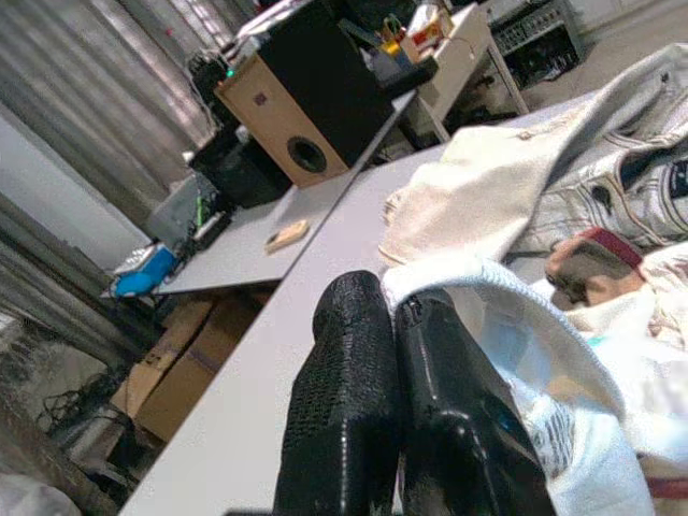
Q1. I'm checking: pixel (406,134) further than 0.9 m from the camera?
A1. Yes

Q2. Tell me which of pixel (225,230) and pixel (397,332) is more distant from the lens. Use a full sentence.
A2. Seen from the camera, of pixel (225,230) and pixel (397,332) the further one is pixel (225,230).

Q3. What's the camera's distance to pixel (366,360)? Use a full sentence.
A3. The camera sees pixel (366,360) at a depth of 0.065 m.

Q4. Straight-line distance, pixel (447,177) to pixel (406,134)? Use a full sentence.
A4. Between pixel (447,177) and pixel (406,134), the distance is 0.705 m.

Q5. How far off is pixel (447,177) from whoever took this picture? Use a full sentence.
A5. The estimated depth of pixel (447,177) from the camera is 0.499 m.

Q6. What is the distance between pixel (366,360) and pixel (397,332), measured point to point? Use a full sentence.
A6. The distance of pixel (366,360) from pixel (397,332) is about 0.012 m.

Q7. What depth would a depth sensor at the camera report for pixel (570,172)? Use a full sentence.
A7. In camera coordinates, pixel (570,172) has a depth of 0.413 m.

